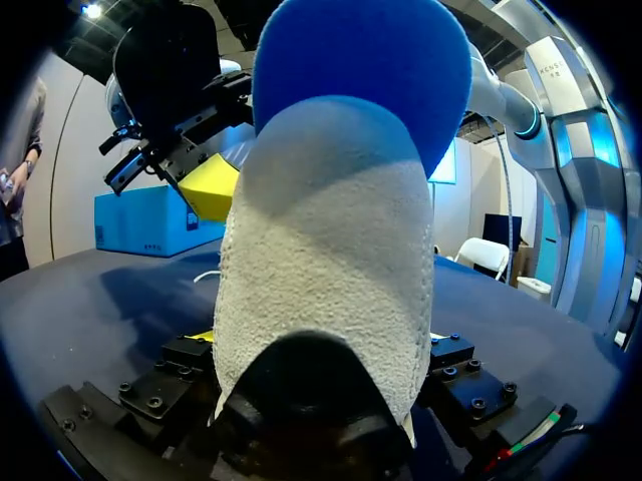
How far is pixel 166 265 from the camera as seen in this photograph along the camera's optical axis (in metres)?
0.299

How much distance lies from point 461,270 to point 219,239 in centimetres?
63.5

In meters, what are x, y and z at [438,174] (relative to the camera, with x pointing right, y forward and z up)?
(1.006, 1.508, 0.593)

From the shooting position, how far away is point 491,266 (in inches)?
34.63

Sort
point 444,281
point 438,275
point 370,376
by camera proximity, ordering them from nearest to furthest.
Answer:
point 370,376 < point 444,281 < point 438,275

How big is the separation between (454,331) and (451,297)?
0.318 ft

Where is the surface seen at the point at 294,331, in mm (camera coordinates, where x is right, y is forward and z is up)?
(-6, 45, -19)

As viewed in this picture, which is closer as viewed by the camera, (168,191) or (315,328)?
(315,328)

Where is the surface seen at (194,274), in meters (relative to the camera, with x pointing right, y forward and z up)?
(-0.186, 0.275, -0.043)

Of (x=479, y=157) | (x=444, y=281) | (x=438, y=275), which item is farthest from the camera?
(x=479, y=157)

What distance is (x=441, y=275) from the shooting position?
1.118ft

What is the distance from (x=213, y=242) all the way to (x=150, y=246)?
217 millimetres

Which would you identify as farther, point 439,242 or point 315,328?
point 439,242

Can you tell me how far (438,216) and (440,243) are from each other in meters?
0.294

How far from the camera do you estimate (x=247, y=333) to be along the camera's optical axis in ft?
0.157

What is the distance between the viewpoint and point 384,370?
4.4 centimetres

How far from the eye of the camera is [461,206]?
203.5 cm

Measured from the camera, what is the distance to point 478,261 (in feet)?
3.253

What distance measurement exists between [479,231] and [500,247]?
1.575m

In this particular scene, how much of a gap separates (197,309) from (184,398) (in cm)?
16.1

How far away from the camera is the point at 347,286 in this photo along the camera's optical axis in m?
0.048

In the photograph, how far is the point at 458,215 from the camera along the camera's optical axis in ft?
6.737

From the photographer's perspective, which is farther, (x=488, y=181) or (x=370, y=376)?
(x=488, y=181)
